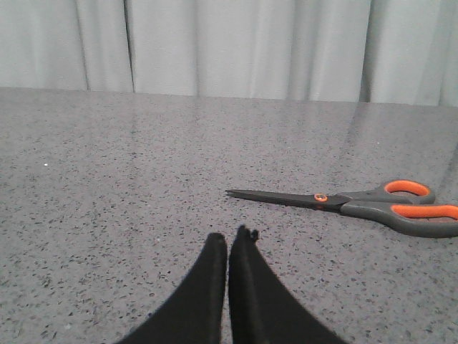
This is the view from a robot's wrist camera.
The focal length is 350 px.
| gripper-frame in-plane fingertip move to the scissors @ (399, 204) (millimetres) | right: 146, down: 70 |
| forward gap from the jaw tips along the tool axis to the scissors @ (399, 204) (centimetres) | 16.8 |
